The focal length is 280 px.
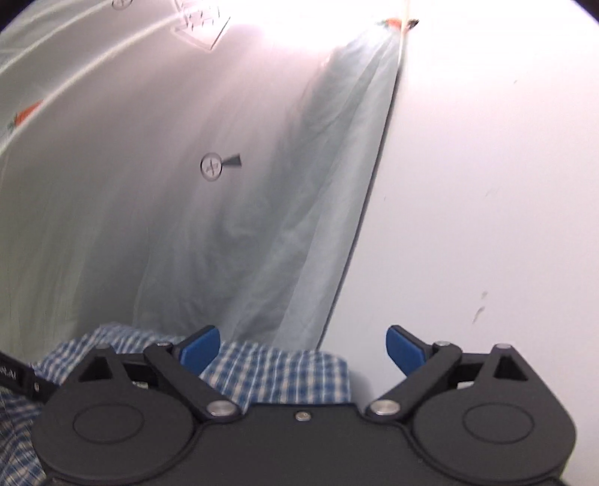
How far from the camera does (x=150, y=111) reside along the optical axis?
8.91 inches

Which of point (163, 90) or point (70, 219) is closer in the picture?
point (70, 219)

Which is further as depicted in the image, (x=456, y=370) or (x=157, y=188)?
(x=157, y=188)

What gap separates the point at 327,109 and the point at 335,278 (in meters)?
0.192

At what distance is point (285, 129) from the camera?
11.11 inches

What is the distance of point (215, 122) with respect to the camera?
10.21 inches

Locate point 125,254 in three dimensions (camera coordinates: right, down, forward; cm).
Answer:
(-17.5, -0.5, 23.1)

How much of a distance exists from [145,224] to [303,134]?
0.191 m

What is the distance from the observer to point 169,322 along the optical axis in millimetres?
261

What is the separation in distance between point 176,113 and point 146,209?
0.347 ft

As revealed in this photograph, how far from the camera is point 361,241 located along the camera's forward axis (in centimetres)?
28.9

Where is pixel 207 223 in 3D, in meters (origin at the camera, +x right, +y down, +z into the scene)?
(-0.097, -0.036, 0.263)

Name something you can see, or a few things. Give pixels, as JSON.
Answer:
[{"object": "plaid shirt", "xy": [285, 370]}, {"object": "white wall", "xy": [487, 187]}]

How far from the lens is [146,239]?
24.0 centimetres

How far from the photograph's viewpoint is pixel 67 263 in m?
0.203

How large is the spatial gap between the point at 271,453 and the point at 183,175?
268 mm

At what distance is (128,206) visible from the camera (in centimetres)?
22.7
